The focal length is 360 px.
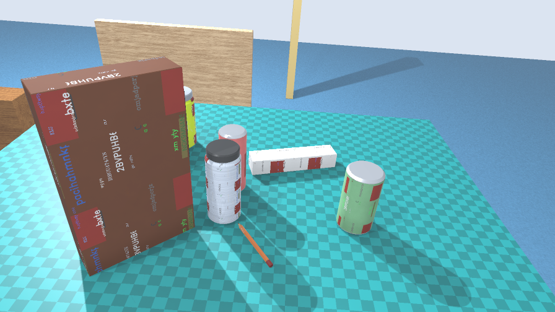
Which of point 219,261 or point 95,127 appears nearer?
point 95,127

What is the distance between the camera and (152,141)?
508 millimetres

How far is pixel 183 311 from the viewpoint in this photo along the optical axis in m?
0.506

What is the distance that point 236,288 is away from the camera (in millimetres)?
542

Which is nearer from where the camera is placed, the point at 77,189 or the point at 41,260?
the point at 77,189

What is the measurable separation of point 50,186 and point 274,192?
443 mm

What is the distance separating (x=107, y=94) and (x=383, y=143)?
700mm

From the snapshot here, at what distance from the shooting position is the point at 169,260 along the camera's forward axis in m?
0.578

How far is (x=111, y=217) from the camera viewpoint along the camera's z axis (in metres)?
0.521

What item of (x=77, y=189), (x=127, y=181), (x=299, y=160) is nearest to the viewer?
(x=77, y=189)

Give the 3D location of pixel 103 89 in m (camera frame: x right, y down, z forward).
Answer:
(-0.208, -0.080, 0.433)

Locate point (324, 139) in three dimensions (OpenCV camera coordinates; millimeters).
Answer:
(122, -43, 943)

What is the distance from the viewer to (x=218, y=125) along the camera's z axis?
3.188 feet

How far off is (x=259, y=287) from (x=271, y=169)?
30.0 centimetres

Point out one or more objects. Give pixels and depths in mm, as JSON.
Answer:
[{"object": "jar", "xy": [223, 181], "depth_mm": 597}, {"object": "can", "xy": [360, 197], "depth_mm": 606}, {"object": "box", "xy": [292, 159], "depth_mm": 793}]

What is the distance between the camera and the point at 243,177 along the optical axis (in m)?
0.722

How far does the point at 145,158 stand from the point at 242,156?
214mm

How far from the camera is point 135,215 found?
0.547 meters
